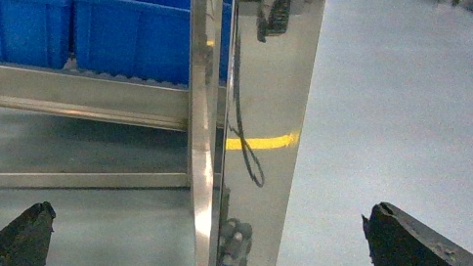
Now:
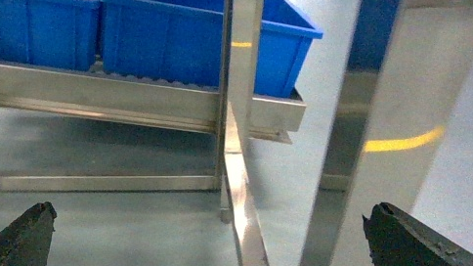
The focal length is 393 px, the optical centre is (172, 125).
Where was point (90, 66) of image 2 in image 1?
[64, 64]
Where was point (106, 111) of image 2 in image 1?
[80, 109]
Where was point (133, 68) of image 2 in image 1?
[106, 66]
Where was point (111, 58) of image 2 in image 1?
[84, 55]
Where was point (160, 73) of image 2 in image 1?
[134, 71]
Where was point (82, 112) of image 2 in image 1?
[56, 110]
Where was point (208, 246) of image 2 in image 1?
[179, 243]
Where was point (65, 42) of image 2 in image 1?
[38, 40]
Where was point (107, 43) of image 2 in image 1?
[80, 41]
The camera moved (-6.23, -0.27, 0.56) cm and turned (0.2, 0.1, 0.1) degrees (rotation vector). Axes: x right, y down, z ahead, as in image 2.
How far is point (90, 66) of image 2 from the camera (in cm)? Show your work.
Match in image 1: (64, 64)
Lens distortion: small
With the camera's turn undone = (64, 64) rotated by (-0.2, -0.1, -0.1) degrees = (63, 66)
Disparity in x = 63 - 90 = -27 px
Pixels from centre = 63 - 172 = -109 px
Depth = (focal length * move right - pixels from centre * move ahead) / disparity = (393 * (-6.23) - (-109) * 0.56) / (-27) = (-2448.39 - (-61.04)) / (-27) = -2387.35 / (-27) = 88.4 cm
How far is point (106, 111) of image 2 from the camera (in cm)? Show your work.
Match in image 1: (80, 109)
Lens distortion: small
With the camera's turn undone = (80, 109) rotated by (-0.2, -0.1, -0.1) degrees = (79, 111)
Disparity in x = 79 - 106 = -27 px
Pixels from centre = 79 - 172 = -93 px
Depth = (focal length * move right - pixels from centre * move ahead) / disparity = (393 * (-6.23) - (-93) * 0.56) / (-27) = (-2448.39 - (-52.08)) / (-27) = -2396.31 / (-27) = 88.8 cm
